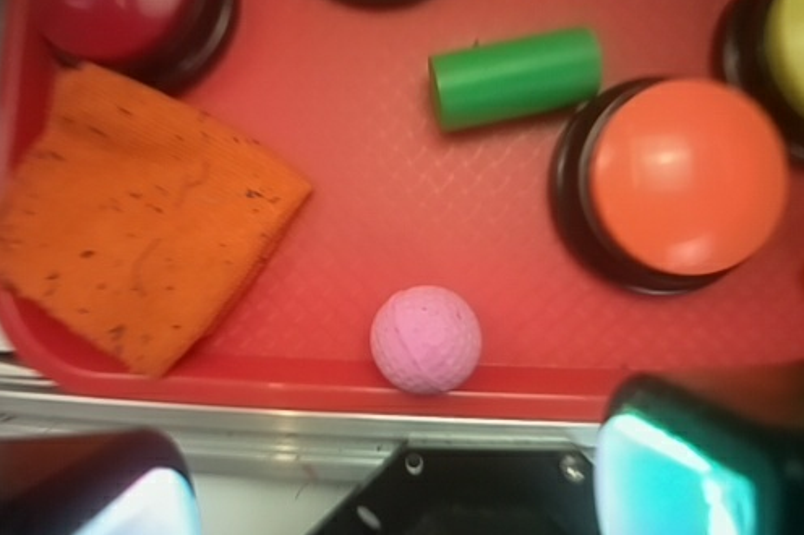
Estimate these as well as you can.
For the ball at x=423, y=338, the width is 3.9 centimetres.
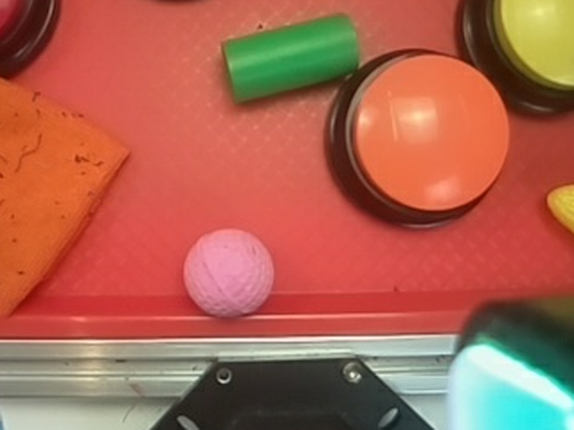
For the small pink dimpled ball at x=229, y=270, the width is 4.0 centimetres.
